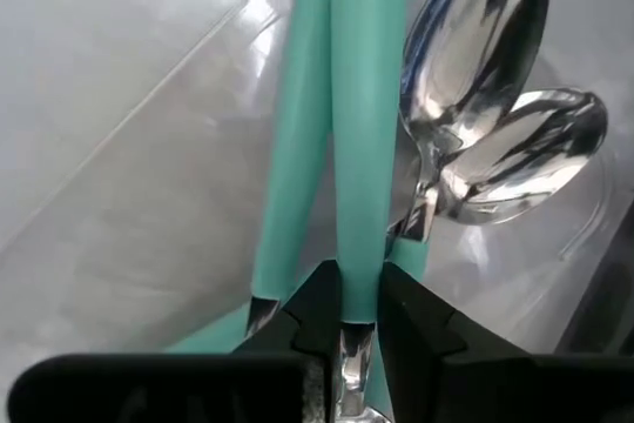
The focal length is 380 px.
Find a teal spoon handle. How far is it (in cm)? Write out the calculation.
Position in the image: (302, 118)
Opposite edges: (273, 146), (325, 153)
Size in pixels = √((325 - 273)² + (153 - 146)²) = 52 px
Real size ≈ 1.4 cm
Distance from the camera = focal length · real size / size in pixels = 380 · 1.4 / 52 = 10.2 cm
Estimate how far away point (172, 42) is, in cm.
11.4
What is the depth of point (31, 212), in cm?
11.5
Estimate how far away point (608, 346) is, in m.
0.148
